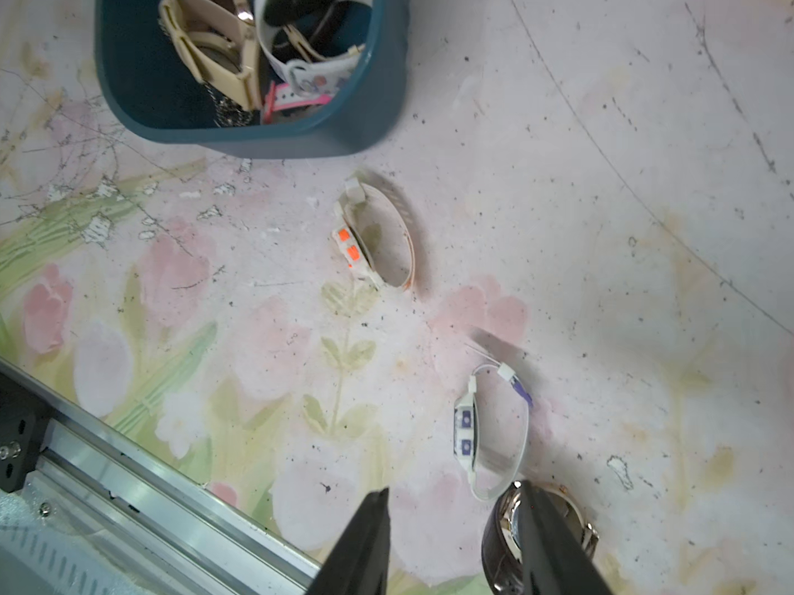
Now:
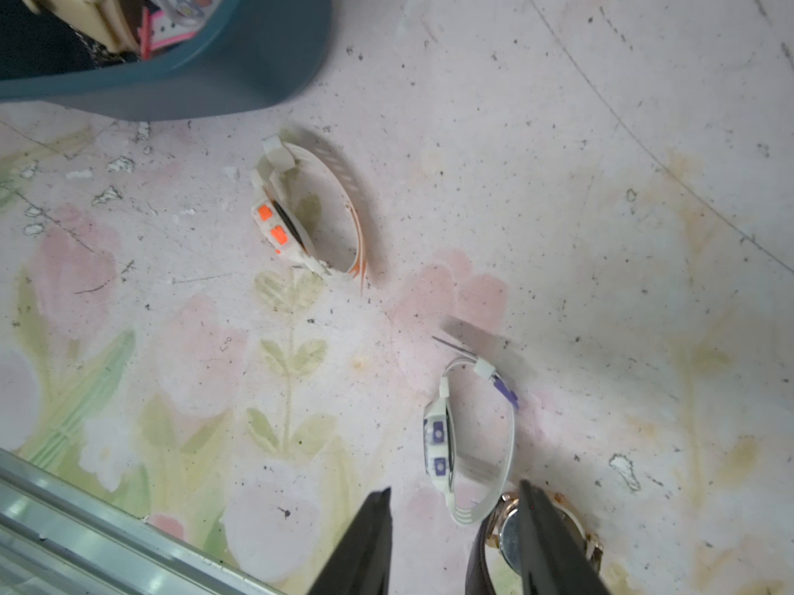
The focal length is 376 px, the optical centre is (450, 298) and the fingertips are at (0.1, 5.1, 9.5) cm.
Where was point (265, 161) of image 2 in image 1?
[344, 195]
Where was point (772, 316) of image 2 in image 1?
[746, 347]
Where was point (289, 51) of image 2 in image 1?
[373, 116]
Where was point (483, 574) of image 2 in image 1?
[500, 541]
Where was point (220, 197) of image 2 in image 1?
[301, 220]
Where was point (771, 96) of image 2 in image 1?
[746, 172]
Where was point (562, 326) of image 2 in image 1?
[572, 343]
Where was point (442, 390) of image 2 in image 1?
[470, 387]
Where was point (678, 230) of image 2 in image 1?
[670, 272]
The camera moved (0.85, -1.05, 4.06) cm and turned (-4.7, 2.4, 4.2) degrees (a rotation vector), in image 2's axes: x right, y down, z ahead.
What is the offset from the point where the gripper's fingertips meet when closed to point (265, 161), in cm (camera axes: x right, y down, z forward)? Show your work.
Match in image 1: (344, 195)
Lens distortion: small
Corrected for the turn = (344, 195) rotated by (4.7, -2.4, -4.2) degrees = (315, 168)
Shift in x = 315 - 265 = 50 px
Pixels from centre = 315 - 450 = -135 px
Depth = (focal length · move right - pixels from centre · move ahead) / shift = (376 · 0.85 - (-135) · 4.06) / 50 = (319.6 - (-548.1)) / 50 = 867.7 / 50 = 17.4 cm
Right of the camera ≈ -8.6 cm
Down from the camera ≈ -5.9 cm
Offset = (right, down, depth) - fingertips = (-8.6, -5.9, 17.4) - (0.1, 5.1, 9.5) = (-8.7, -11.0, 7.9) cm
Between the fingers? no
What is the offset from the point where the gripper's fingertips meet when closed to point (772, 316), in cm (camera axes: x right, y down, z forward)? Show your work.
Match in image 1: (746, 347)
Lens distortion: small
Corrected for the turn = (746, 347) rotated by (4.7, -2.4, -4.2) degrees = (722, 294)
Shift in x = 722 - 772 = -50 px
Pixels from centre = 722 - 450 = 272 px
Depth = (focal length · move right - pixels from centre · move ahead) / shift = (376 · 0.85 - 272 · 4.06) / (-50) = (319.6 - 1104.32) / (-50) = -784.72 / (-50) = 15.7 cm
Right of the camera = (x - centre x) · depth / focal length = (772 - 450) · 15.7 / 376 = 13.4 cm
Down from the camera = (y - centre y) · depth / focal length = (316 - 298) · 15.7 / 376 = 0.8 cm
Offset = (right, down, depth) - fingertips = (13.4, 0.8, 15.7) - (0.1, 5.1, 9.5) = (13.3, -4.3, 6.2) cm
Between the fingers? no
